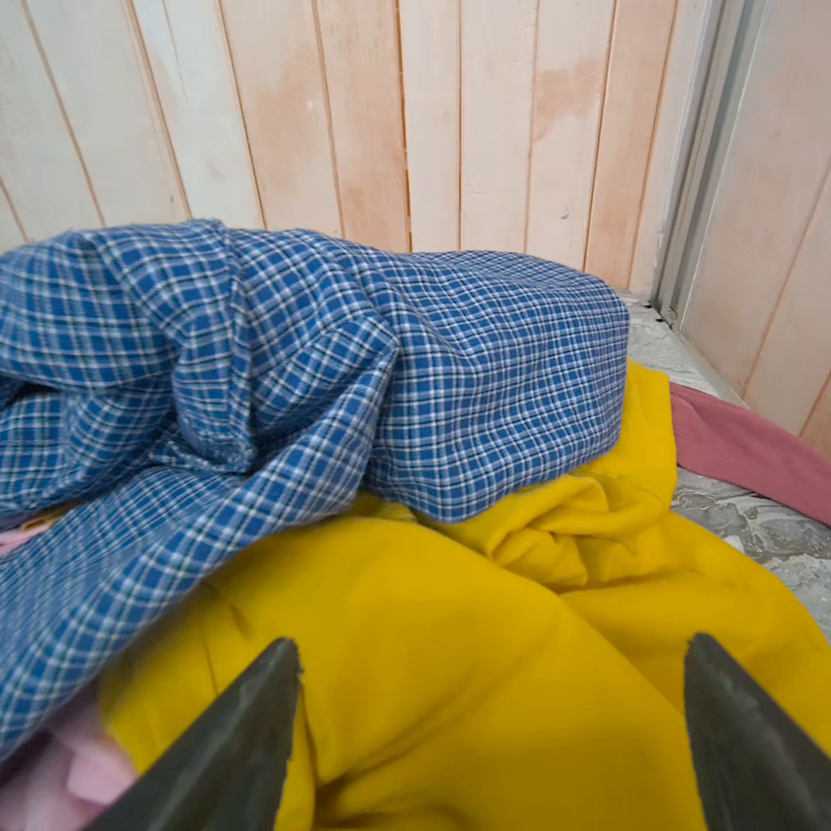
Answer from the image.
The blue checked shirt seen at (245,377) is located 3.8 in from the end effector's fingertips.
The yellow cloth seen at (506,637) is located 2.1 in from the end effector's fingertips.
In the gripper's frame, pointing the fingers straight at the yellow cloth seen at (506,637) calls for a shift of 0.3 in to the right and 1.6 in down.
